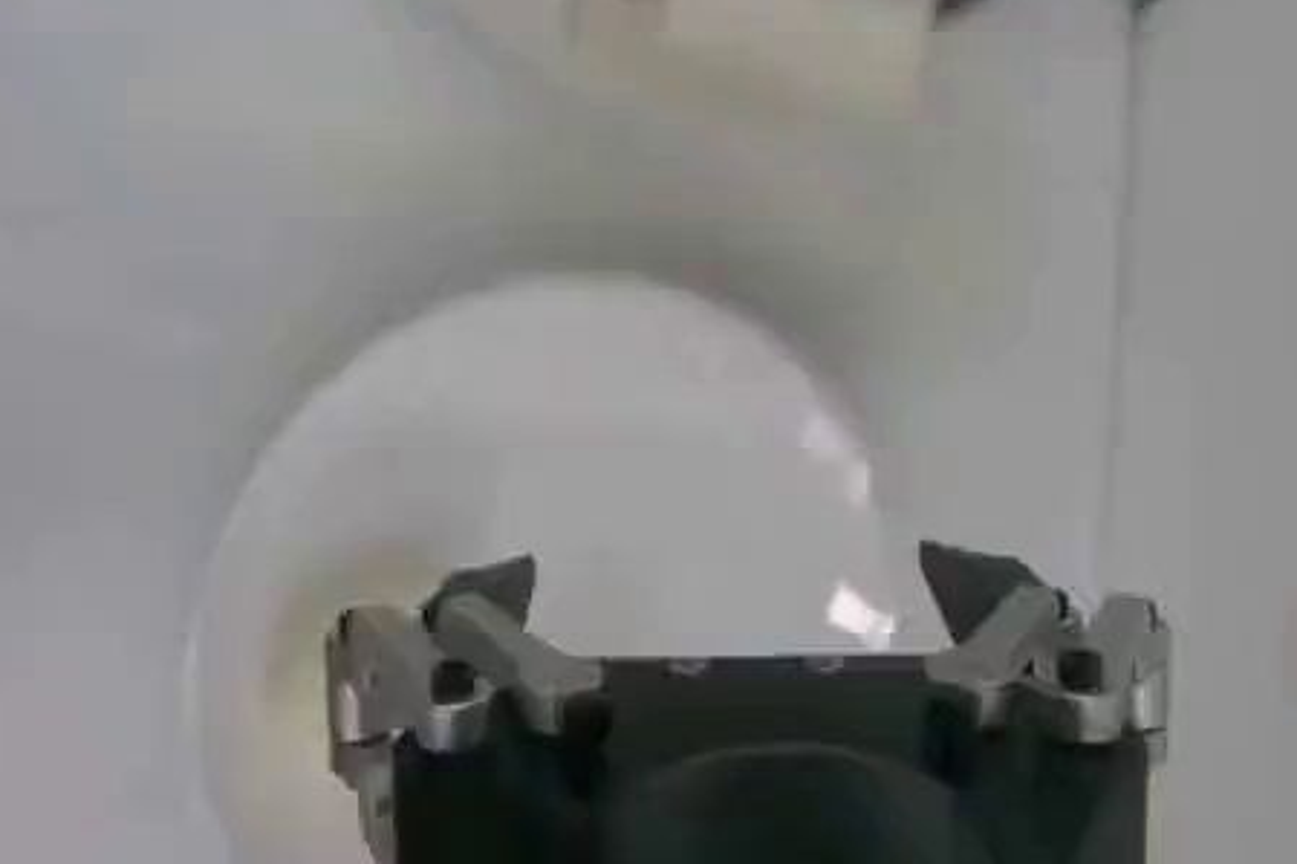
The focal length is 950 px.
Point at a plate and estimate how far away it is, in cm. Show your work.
Pixel: (538, 437)
Edge pixels: (194, 653), (841, 421)
Apparent size = √((841 - 194)² + (653 - 421)²) = 687 px
Real size ≈ 30.5 cm
Depth = focal length · real size / apparent size = 950 · 30.5 / 687 = 42.2 cm
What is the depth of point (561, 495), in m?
0.42
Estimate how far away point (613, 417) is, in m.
0.43
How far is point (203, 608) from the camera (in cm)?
36.3
